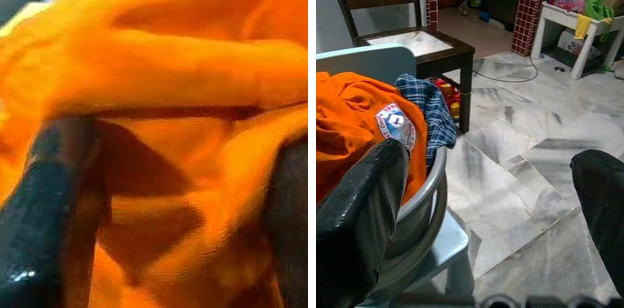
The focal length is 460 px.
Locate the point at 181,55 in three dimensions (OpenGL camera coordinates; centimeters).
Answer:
(0.5, 1.9, -8.8)

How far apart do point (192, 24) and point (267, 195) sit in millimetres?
38

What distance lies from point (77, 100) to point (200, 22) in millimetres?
30

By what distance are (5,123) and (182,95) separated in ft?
0.23

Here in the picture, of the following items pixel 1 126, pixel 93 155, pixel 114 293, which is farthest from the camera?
pixel 1 126

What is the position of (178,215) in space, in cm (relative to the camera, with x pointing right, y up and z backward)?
(0.5, -1.3, -9.9)

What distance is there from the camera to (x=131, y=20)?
91mm

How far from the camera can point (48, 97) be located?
3.77 inches

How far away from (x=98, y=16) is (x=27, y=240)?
0.05 meters

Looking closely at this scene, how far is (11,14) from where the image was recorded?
0.26 meters

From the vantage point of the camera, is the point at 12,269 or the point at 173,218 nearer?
the point at 12,269

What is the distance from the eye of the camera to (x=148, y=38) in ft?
0.29

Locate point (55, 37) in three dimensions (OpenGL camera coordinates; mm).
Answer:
(-26, 31, -118)

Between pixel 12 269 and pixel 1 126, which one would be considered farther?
pixel 1 126

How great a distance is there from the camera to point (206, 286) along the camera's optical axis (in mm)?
102

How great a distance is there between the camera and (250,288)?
0.332ft

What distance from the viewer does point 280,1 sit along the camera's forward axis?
9.1 centimetres

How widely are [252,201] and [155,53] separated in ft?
0.11

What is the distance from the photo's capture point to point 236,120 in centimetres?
9.4

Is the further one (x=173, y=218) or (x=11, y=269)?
(x=173, y=218)

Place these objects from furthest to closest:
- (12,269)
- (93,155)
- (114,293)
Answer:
(114,293), (93,155), (12,269)

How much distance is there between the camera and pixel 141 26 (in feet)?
0.30

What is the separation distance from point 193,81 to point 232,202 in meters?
0.03
